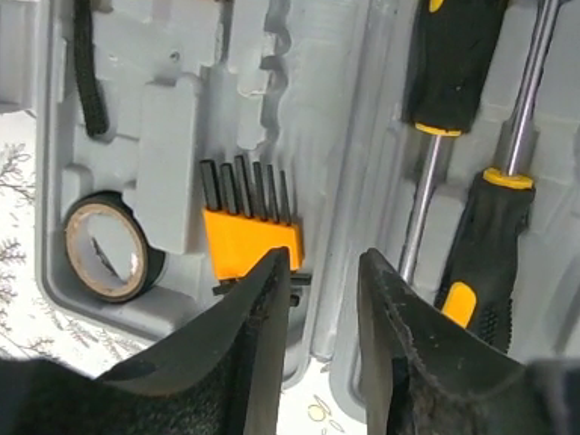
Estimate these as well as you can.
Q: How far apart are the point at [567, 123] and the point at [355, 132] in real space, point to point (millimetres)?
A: 63
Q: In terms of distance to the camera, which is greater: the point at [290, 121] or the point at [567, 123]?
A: point at [290, 121]
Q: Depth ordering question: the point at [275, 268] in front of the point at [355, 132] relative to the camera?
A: Yes.
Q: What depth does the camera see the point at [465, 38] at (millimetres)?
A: 161
